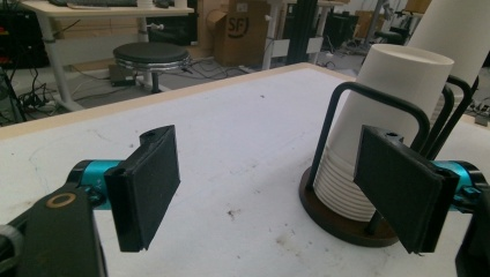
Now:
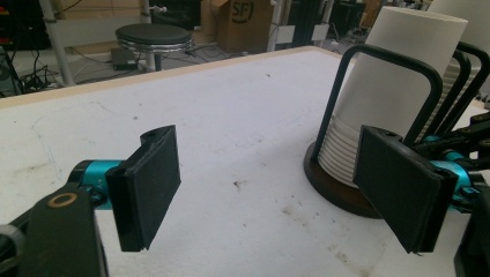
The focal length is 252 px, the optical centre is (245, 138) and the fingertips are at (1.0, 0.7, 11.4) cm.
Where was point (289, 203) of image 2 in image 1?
[283, 232]
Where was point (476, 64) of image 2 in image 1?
[459, 92]
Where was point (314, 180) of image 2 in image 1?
[310, 208]
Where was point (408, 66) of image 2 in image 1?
[396, 105]
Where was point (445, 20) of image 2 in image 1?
[432, 62]
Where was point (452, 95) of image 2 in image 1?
[438, 125]
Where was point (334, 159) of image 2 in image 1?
[330, 191]
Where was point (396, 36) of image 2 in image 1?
[386, 76]
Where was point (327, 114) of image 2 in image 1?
[321, 143]
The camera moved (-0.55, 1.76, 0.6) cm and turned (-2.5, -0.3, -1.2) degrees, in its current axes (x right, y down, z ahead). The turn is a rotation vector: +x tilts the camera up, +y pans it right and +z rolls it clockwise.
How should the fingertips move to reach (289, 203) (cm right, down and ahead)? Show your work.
In image 1: (283, 232)
Lens distortion: small
With the camera's turn undone = (283, 232) rotated by (2.5, 0.3, 1.2) degrees = (282, 221)
Shift in y = 221 − 203 = 18 px
Pixels from centre = 221 − 138 = 83 px
Depth = (focal length × move down − pixels from centre × move ahead) / shift = (252 × 1.76 − 83 × 0.6) / 18 = (443.52 − 49.8) / 18 = 393.72 / 18 = 21.9 cm
Right of the camera = (x − centre x) × depth / focal length = (289 − 245) × 21.9 / 252 = 3.8 cm
Down from the camera = (y − centre y) × depth / focal length = (203 − 138) × 21.9 / 252 = 5.6 cm
From the fingertips = (right, down, depth) − fingertips = (3.8, 5.6, 21.9) − (1.0, 0.7, 11.4) = (2.8, 4.9, 10.5) cm
Is that point where the fingertips would close? no
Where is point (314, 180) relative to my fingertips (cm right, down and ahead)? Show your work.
In image 1: (310, 208)
Lens distortion: small
With the camera's turn undone = (310, 208) rotated by (2.5, 0.3, 1.2) degrees = (309, 198)
Shift in y = 198 − 180 = 18 px
Pixels from centre = 198 − 138 = 60 px
Depth = (focal length × move down − pixels from centre × move ahead) / shift = (252 × 1.76 − 60 × 0.6) / 18 = (443.52 − 36) / 18 = 407.52 / 18 = 22.6 cm
Right of the camera = (x − centre x) × depth / focal length = (314 − 245) × 22.6 / 252 = 6.2 cm
Down from the camera = (y − centre y) × depth / focal length = (180 − 138) × 22.6 / 252 = 3.8 cm
From the fingertips = (right, down, depth) − fingertips = (6.2, 3.8, 22.6) − (1.0, 0.7, 11.4) = (5.2, 3.1, 11.2) cm
Is that point where the fingertips would close? no
